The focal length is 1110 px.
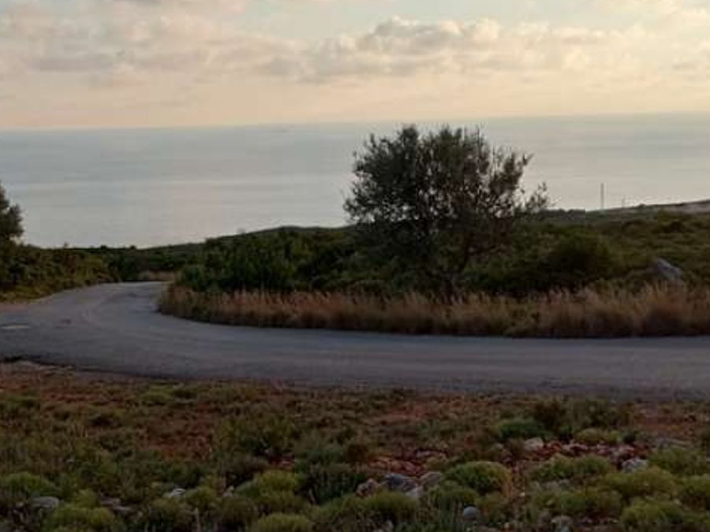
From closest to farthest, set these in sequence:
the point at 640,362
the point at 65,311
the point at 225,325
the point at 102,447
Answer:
the point at 102,447
the point at 640,362
the point at 225,325
the point at 65,311

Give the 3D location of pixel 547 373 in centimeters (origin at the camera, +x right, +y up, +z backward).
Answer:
(233, -132, -1382)

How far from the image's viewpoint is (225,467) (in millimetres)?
8391

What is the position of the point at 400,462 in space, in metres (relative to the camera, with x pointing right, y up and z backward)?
(0.35, -1.53, -8.68)

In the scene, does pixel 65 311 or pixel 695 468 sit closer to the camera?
pixel 695 468

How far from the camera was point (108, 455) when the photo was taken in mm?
9182

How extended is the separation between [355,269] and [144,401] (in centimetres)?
2126

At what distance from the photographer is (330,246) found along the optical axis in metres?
39.9

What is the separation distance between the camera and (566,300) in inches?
743

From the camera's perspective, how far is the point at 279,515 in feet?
22.1

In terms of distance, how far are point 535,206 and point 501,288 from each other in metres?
3.29

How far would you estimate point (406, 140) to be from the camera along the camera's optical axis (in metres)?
24.7

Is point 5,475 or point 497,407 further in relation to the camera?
point 497,407

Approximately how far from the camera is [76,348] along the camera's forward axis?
20.3 meters

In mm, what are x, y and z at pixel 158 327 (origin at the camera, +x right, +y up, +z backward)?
(-4279, -1337, -23819)

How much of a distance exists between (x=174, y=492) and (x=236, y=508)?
93 cm

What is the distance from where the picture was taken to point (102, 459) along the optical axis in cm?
886

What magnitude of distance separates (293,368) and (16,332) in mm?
10095

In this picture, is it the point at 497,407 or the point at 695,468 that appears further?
the point at 497,407

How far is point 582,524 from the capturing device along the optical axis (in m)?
6.40

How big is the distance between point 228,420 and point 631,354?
6240mm

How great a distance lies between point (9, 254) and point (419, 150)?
25.6 meters

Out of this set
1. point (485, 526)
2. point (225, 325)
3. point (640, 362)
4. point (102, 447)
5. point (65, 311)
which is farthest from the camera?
point (65, 311)
